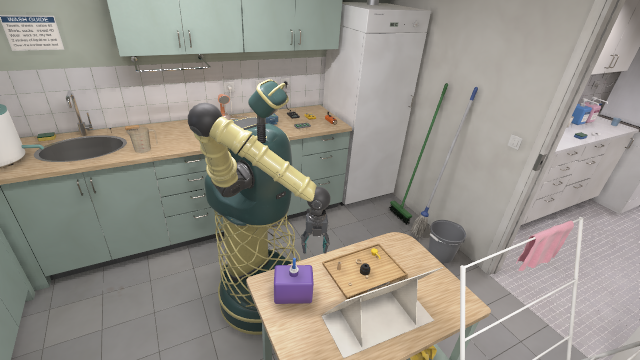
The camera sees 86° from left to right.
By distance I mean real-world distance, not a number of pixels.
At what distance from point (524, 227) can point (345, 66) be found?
2303mm

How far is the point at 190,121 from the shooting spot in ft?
3.728

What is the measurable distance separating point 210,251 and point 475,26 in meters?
2.623

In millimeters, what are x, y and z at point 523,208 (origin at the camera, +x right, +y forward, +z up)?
(1439, 2427, -202)

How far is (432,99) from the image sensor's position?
2932 mm

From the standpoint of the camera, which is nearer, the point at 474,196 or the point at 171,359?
the point at 171,359

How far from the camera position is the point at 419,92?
3.053 metres

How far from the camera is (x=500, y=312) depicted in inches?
96.12

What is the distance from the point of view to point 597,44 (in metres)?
1.862

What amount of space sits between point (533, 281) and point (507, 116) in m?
1.354

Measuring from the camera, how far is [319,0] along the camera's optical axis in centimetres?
257.4

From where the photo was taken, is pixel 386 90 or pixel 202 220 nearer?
pixel 202 220

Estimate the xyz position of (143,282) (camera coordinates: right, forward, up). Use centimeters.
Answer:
(-127.1, 247.2, -73.8)

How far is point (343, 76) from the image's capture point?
2.928 metres

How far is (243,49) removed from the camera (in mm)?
2515

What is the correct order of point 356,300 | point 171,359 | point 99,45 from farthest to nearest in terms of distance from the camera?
point 99,45, point 171,359, point 356,300

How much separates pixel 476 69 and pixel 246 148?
2062mm

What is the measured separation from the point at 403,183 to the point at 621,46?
210.7cm

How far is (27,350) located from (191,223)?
1170 millimetres

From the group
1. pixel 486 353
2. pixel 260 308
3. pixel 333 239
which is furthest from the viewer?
pixel 333 239

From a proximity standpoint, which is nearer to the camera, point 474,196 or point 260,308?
point 260,308

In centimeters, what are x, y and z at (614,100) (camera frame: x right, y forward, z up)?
(296.5, 345.5, 80.0)

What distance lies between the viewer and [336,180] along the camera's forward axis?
3146mm
